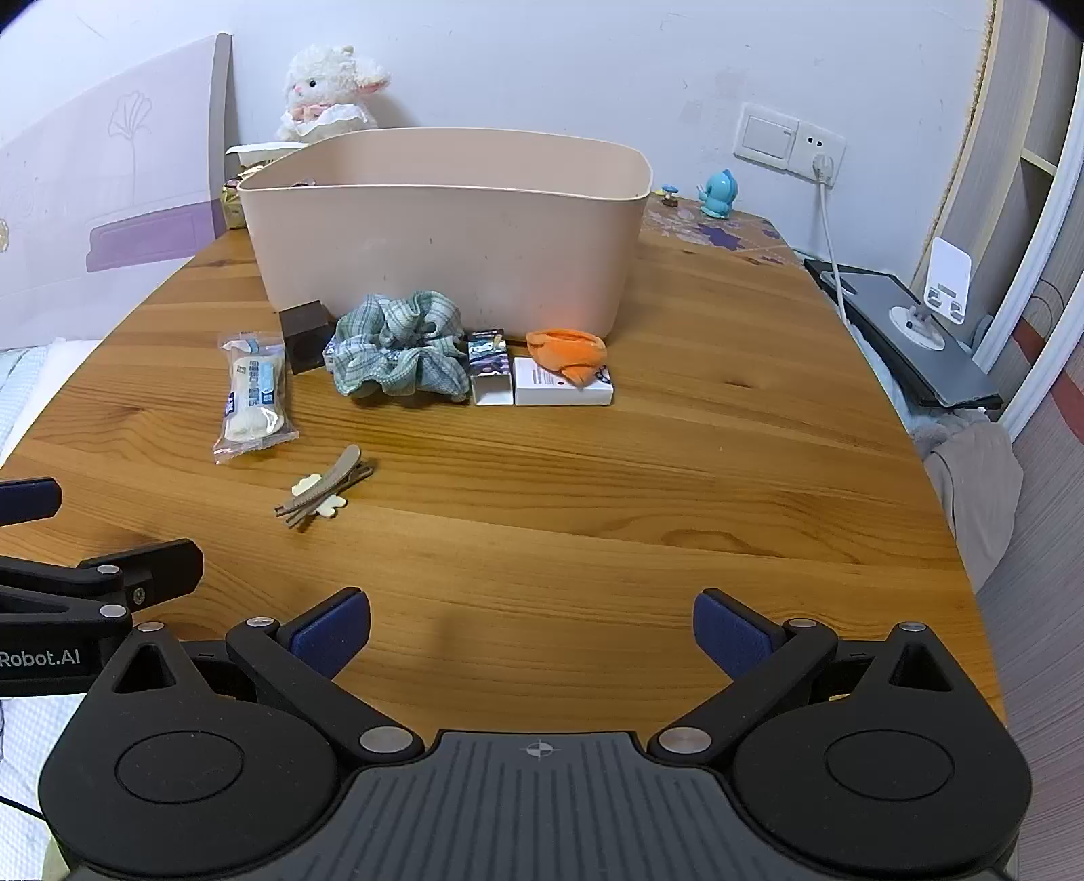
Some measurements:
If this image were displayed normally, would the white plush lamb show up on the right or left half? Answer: left
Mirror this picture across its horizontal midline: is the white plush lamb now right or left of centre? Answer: left
